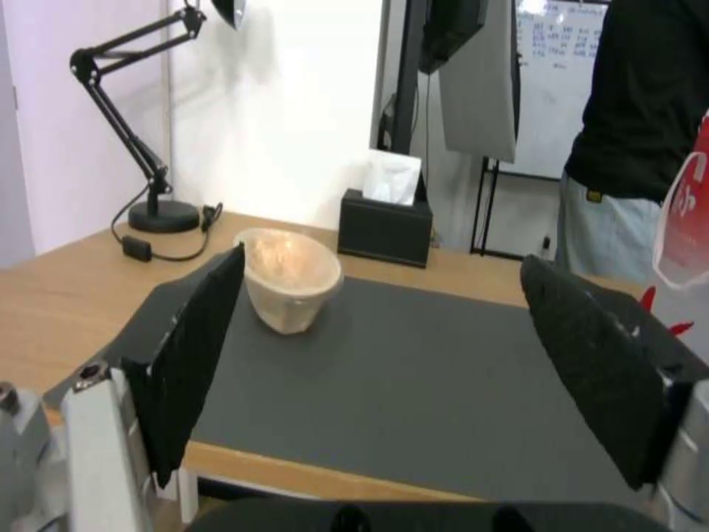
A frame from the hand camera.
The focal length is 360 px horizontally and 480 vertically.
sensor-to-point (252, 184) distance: 962 millimeters.
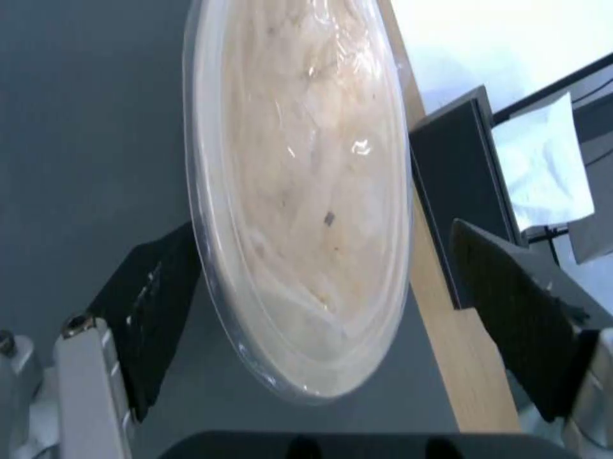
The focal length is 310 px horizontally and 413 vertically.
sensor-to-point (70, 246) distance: 116 millimeters.
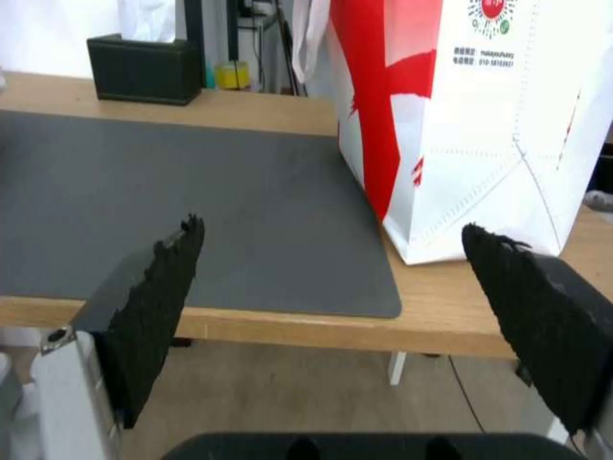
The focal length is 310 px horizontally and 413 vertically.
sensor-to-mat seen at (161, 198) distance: 407 millimeters.
